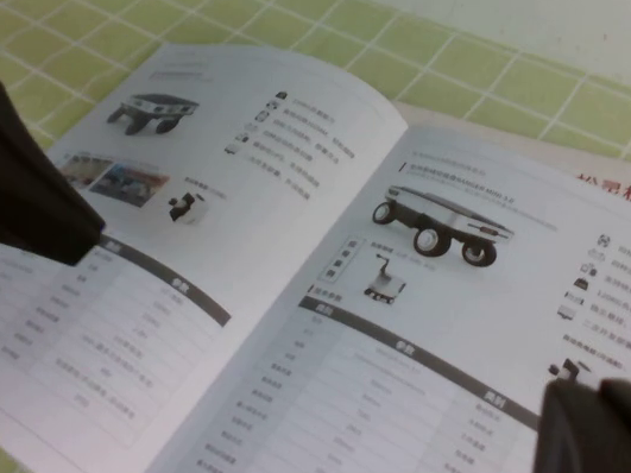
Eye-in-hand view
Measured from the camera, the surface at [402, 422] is 33cm away.
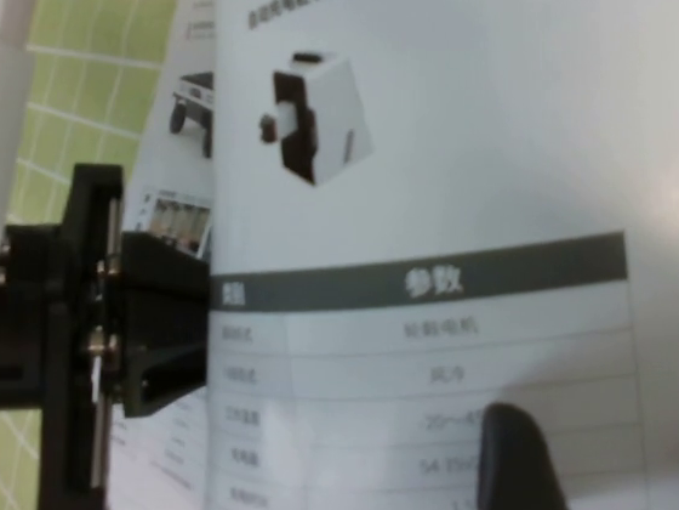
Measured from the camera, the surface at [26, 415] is 46cm away.
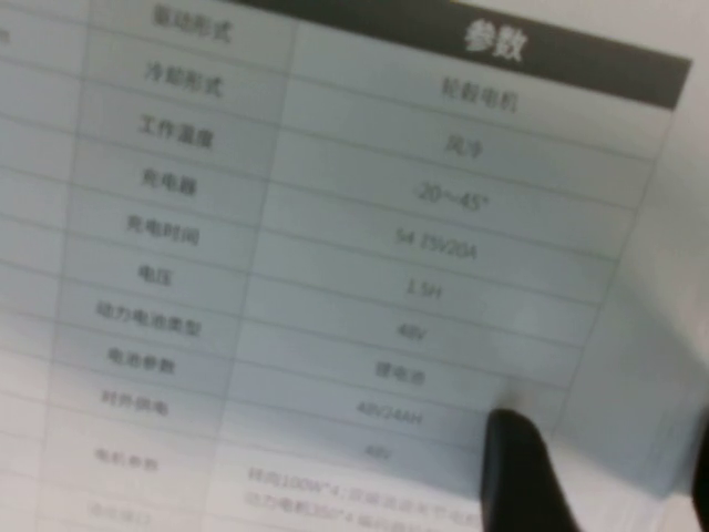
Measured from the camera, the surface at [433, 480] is 13cm away.
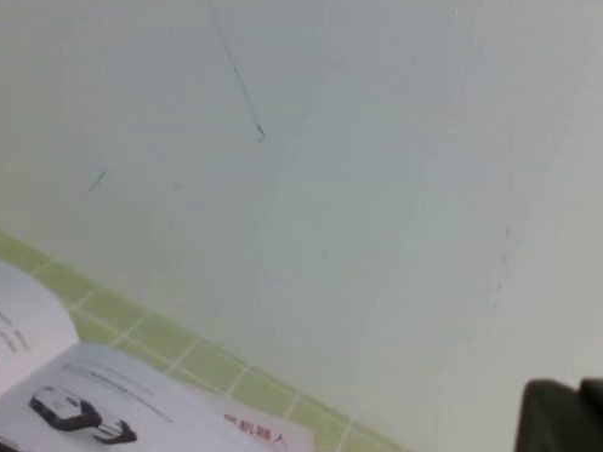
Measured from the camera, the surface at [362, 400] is 63cm away.
